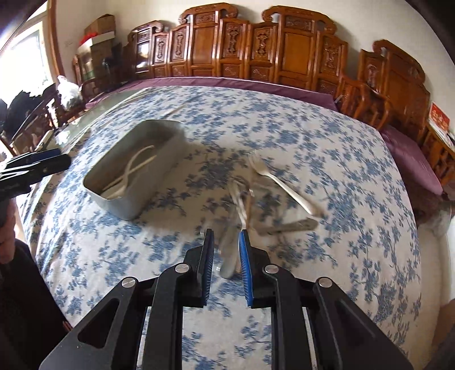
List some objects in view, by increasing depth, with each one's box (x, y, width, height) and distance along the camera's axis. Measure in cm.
1. silver fork: [248, 154, 74, 63], 31.2 cm
2. gray rectangular container: [83, 120, 103, 100], 35.9 cm
3. purple seat cushion: [86, 77, 252, 35], 82.6 cm

